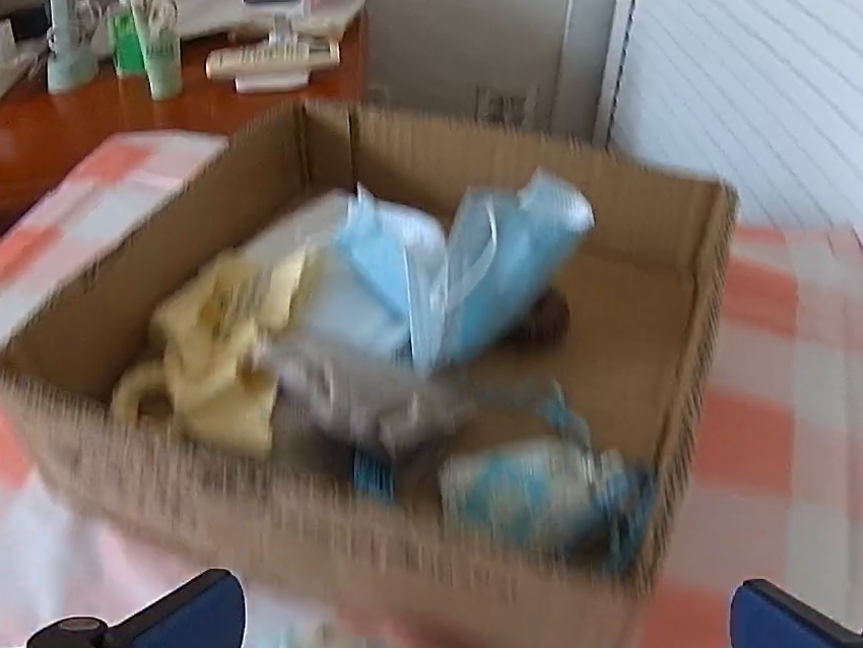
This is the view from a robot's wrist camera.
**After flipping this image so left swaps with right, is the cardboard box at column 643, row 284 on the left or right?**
Left

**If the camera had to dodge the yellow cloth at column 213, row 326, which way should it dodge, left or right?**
Right

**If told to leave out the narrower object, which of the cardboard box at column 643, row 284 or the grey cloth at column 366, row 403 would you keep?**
The cardboard box

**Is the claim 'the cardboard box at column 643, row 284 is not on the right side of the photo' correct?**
No

